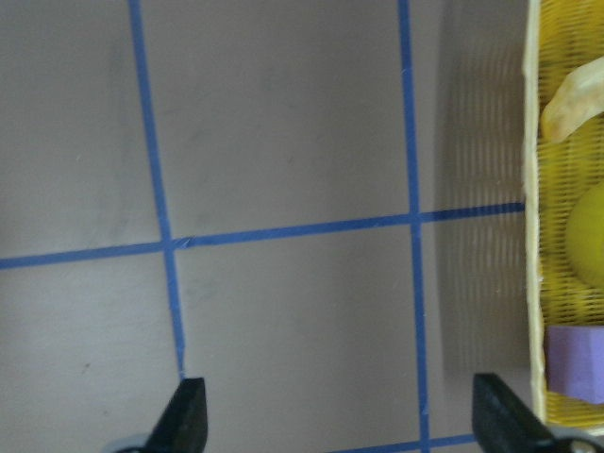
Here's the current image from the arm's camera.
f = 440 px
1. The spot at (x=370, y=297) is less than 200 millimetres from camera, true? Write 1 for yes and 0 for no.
0
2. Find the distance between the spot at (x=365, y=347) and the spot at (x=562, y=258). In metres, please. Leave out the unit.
0.211
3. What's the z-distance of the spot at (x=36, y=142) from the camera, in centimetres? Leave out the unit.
38.9
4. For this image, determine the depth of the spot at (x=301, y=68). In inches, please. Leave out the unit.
15.4
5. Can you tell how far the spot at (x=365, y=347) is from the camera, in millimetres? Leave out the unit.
438
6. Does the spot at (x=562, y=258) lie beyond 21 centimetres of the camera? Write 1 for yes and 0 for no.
1
